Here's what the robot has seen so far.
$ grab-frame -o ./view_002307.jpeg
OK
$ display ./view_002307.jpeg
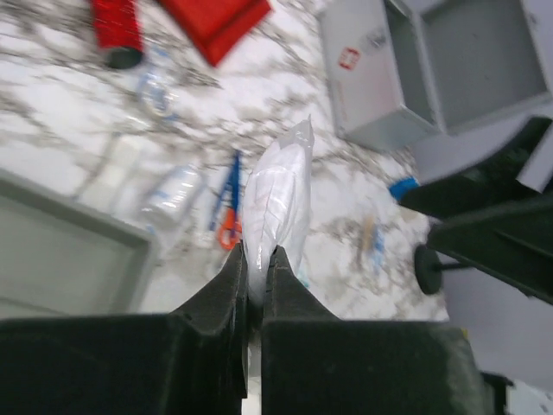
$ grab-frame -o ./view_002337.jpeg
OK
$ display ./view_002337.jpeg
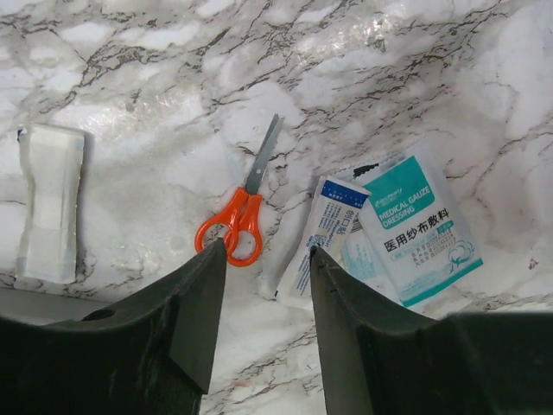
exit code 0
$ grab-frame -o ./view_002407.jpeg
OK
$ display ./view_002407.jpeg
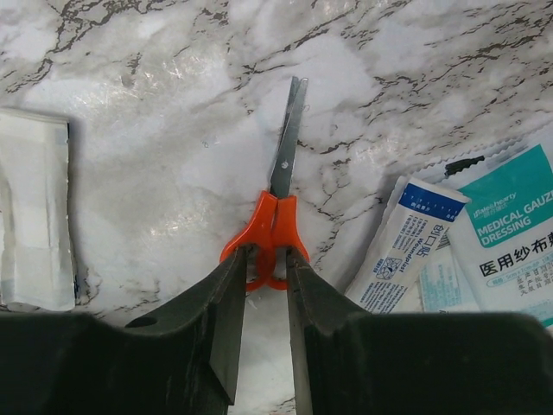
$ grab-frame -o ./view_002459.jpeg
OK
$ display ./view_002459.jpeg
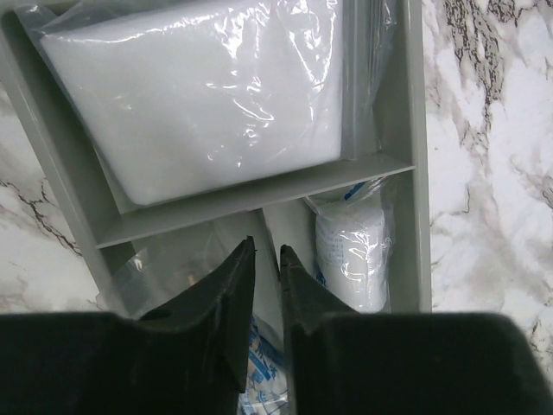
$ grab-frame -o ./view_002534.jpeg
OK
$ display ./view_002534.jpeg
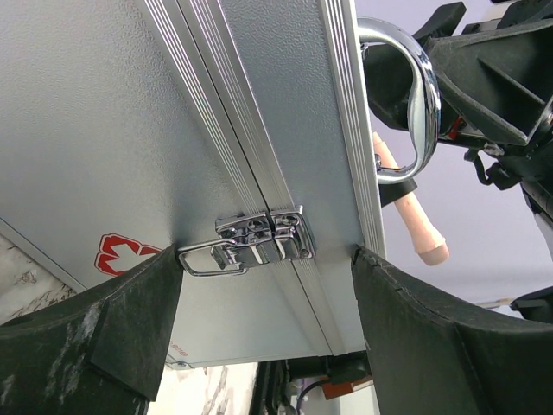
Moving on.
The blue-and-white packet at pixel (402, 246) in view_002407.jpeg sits 13.7 cm from the camera.
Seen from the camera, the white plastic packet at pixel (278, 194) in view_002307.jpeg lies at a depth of 14.5 cm.
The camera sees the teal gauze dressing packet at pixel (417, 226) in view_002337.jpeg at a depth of 20.7 cm.
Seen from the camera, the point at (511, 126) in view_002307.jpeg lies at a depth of 70.1 cm.
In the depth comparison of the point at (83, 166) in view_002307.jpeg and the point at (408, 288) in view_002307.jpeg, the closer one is the point at (83, 166) in view_002307.jpeg.
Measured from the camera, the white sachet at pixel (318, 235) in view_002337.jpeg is 19.3 cm away.
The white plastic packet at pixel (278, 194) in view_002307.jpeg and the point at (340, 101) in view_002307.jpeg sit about 47.4 cm from each other.
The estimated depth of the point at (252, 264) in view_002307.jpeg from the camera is 11.7 cm.
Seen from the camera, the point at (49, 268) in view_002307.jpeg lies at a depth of 24.4 cm.
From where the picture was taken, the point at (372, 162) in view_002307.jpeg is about 64.7 cm away.
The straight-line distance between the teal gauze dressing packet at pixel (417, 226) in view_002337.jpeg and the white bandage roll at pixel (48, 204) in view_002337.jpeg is 20.8 cm.
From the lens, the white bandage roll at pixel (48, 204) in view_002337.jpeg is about 17.5 cm away.
